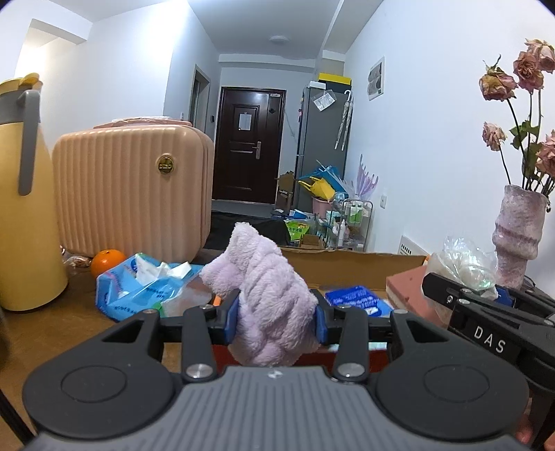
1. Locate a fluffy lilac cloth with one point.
[263, 291]
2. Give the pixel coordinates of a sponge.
not in the image
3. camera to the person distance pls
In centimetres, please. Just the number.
no person in view
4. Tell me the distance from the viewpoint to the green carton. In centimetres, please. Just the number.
not in the image
